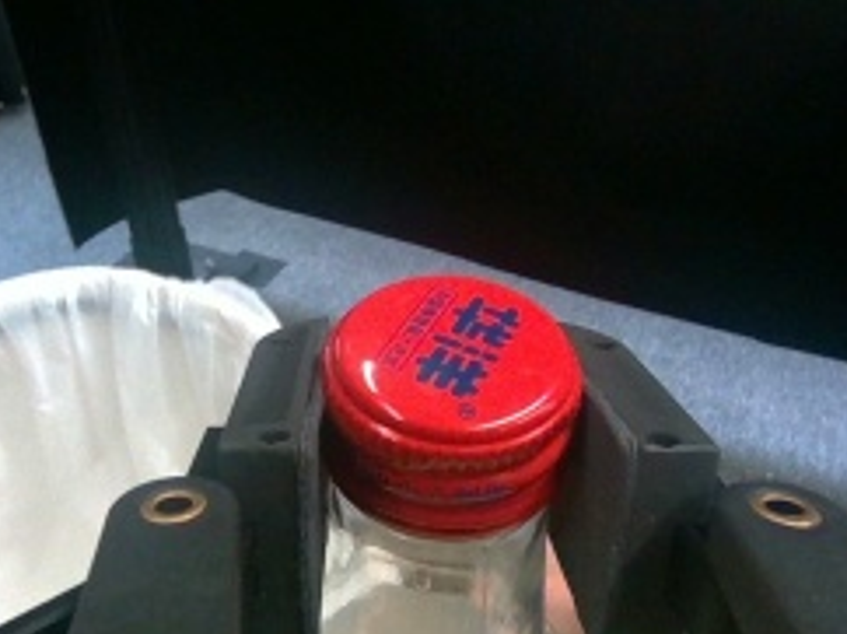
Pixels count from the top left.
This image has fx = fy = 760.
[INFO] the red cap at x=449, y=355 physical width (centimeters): 2.9
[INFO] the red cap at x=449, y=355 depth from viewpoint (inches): 3.6
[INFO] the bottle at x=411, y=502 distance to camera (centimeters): 8.7
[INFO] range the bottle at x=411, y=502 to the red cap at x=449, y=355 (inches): 0.7
